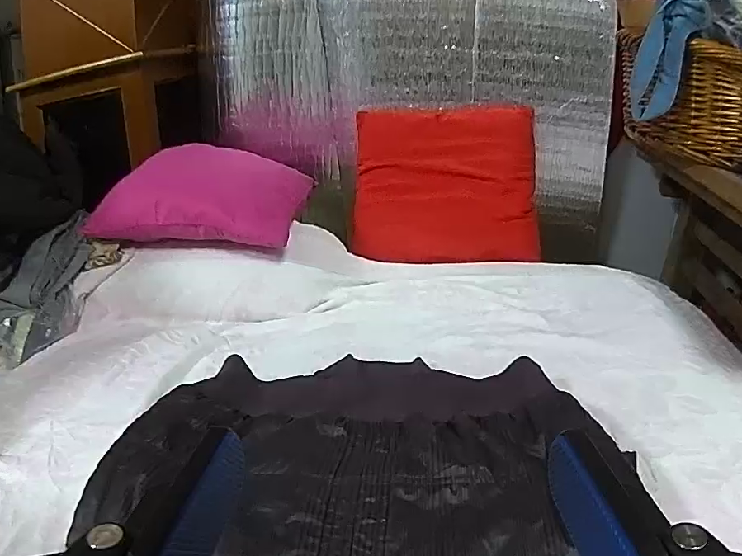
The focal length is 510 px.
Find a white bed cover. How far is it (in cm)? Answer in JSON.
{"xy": [465, 317], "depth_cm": 77.9}
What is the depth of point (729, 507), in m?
0.418
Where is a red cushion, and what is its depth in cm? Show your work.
Position in the image: (445, 185)
Edge pixels: (355, 186), (535, 183)
Size in the image = √((535 - 355)² + (186 - 183)²) = 180 px
True size ≈ 39.4 cm
Depth = focal length · true size / size in the image = 510 · 39.4 / 180 = 111.6 cm
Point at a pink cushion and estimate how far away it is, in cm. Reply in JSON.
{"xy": [201, 205], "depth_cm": 79.9}
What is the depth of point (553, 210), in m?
1.198
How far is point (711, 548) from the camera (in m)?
0.068
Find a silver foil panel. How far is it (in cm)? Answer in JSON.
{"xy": [408, 44], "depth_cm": 106.5}
